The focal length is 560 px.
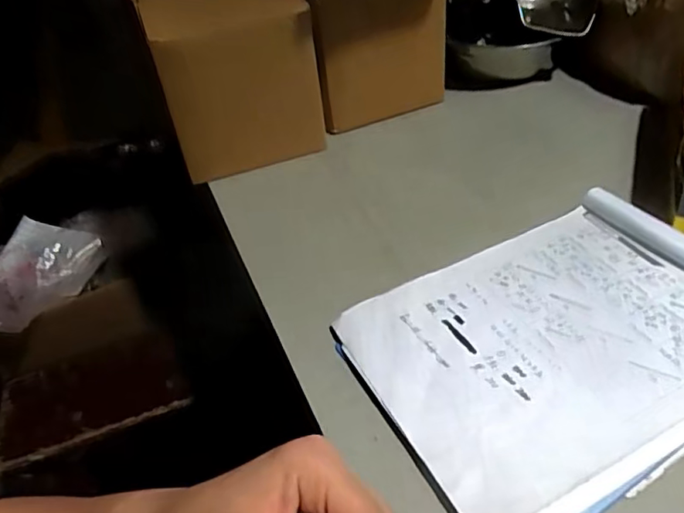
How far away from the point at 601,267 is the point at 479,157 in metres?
0.340

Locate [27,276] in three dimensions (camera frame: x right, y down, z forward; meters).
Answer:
(-0.515, 0.032, 0.953)

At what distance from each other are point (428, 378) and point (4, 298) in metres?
0.753

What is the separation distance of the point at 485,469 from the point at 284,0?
1.856 ft

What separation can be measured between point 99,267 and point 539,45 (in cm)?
73.1

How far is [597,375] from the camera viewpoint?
1.301ft

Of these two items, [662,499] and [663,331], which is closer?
[662,499]

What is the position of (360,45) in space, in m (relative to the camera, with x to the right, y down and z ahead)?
(0.027, -0.299, 0.801)

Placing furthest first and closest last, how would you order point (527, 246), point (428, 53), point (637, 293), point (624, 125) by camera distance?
1. point (428, 53)
2. point (624, 125)
3. point (527, 246)
4. point (637, 293)

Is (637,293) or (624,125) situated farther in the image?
(624,125)

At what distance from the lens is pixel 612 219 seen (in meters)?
0.514

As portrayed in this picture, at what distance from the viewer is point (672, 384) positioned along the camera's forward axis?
38.5cm

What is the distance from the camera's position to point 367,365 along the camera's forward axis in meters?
0.433

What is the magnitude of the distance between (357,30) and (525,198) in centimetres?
32.7

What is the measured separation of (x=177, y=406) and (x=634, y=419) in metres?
0.599

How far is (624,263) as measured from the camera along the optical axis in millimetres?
477

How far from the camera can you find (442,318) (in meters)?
0.458

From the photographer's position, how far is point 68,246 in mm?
955

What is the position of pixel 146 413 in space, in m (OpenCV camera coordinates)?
(-0.263, 0.213, 0.777)

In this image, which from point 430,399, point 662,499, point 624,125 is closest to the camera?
point 662,499

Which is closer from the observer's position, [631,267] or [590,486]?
[590,486]

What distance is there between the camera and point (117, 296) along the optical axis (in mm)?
905

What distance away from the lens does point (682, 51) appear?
624 mm
